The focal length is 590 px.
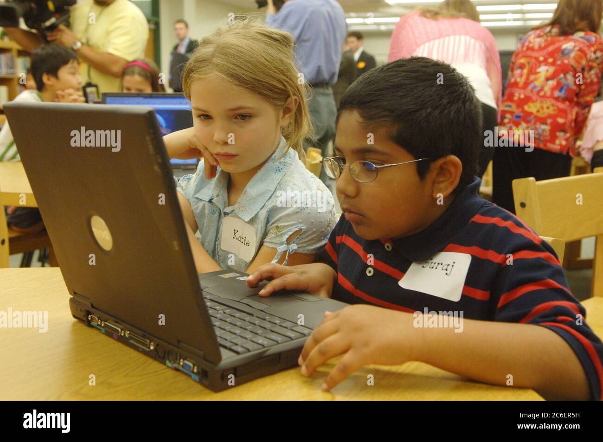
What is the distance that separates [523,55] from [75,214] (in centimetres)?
220

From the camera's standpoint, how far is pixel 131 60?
2.89 meters

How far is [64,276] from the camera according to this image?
2.52 feet

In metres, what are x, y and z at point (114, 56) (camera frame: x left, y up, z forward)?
(0.88, 0.77, 2.76)

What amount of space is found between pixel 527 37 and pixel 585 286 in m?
1.37

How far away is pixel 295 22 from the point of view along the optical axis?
2.63m

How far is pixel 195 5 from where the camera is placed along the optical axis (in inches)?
376

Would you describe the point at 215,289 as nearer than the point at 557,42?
Yes

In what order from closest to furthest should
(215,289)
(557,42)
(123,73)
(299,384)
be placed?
(299,384) → (215,289) → (557,42) → (123,73)

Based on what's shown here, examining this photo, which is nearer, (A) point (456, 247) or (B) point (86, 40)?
(A) point (456, 247)

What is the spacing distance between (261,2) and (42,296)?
2.36 metres

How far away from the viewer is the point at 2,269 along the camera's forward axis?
102 cm

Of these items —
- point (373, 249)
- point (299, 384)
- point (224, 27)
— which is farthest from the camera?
point (224, 27)

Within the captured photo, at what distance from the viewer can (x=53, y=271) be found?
3.31 feet

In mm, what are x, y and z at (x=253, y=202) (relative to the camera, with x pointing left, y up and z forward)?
(96, 37, 1171)

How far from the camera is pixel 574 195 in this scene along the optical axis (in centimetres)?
120

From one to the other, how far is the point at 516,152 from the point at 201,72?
5.62 ft

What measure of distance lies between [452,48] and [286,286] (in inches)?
68.1

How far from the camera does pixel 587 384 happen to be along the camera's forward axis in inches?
24.5

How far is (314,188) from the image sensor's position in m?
1.21

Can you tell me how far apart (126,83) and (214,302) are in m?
2.29

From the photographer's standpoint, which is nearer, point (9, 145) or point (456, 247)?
point (456, 247)

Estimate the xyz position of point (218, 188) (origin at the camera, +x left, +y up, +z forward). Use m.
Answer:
(0.18, 0.07, 1.25)
